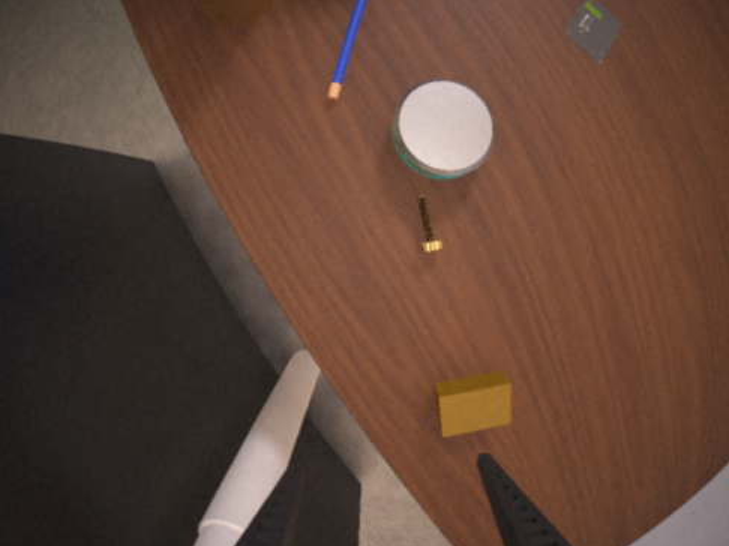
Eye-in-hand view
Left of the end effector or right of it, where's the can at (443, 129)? right
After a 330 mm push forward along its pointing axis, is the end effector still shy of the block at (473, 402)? nope
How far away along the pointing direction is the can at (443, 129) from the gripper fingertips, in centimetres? 17.1 cm
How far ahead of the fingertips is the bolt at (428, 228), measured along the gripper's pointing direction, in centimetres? 19.2 cm
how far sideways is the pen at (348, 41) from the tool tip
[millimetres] left 28 mm
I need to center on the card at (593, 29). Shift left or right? right
